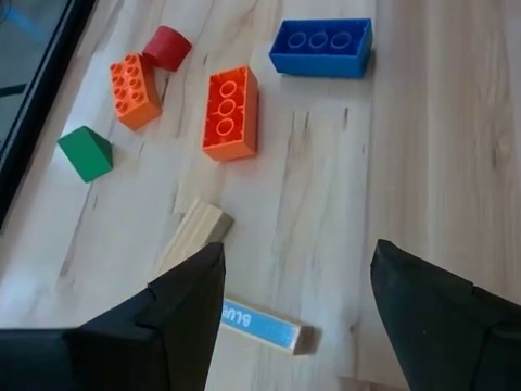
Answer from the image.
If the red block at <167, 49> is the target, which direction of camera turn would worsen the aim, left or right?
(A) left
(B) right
B
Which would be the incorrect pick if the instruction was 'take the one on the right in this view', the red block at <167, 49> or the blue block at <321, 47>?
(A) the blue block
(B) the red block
B
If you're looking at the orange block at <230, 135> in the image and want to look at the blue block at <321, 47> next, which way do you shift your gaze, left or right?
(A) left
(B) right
B
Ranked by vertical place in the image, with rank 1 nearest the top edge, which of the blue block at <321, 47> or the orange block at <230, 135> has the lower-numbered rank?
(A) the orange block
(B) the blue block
B
